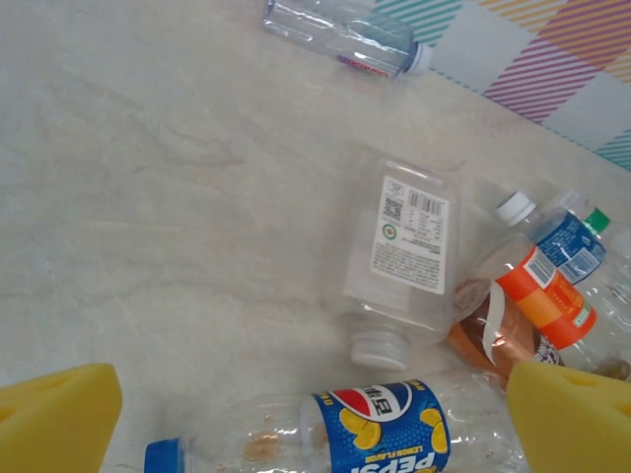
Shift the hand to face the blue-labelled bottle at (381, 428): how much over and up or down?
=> Correction is 1.6 in to the right and 4.8 in down.
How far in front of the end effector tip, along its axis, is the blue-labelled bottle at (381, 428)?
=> About 3.2 in along the axis.
